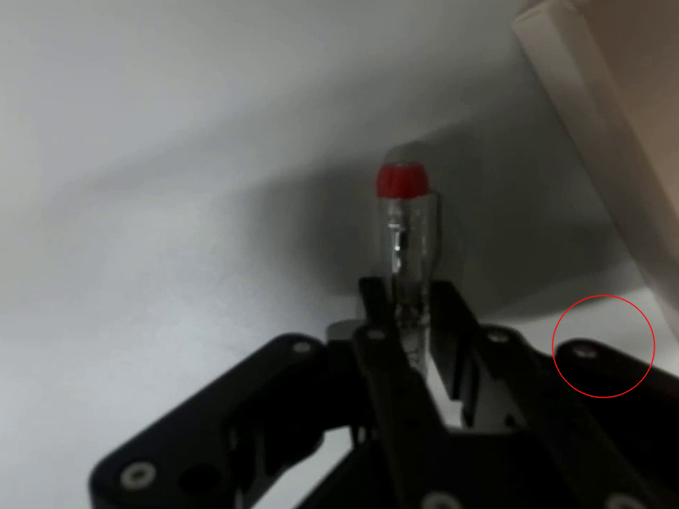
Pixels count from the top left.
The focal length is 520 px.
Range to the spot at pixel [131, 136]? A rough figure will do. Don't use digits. One hundred fifty-eight millimetres.
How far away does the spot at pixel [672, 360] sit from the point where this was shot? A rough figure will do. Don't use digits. One hundred eighty-one millimetres.
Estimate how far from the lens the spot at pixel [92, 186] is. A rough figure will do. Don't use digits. One hundred sixty-two millimetres.
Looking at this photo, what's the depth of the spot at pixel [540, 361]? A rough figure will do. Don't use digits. One hundred twenty-six millimetres.
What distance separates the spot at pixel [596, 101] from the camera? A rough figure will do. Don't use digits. One hundred forty-one millimetres.
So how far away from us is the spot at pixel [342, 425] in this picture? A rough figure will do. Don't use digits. One hundred twenty-six millimetres.
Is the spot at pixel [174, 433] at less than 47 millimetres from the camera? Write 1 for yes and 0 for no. 0
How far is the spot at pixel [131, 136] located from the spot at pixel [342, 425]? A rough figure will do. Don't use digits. One hundred seven millimetres.
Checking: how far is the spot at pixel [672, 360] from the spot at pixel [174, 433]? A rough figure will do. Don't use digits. One hundred sixty-nine millimetres.
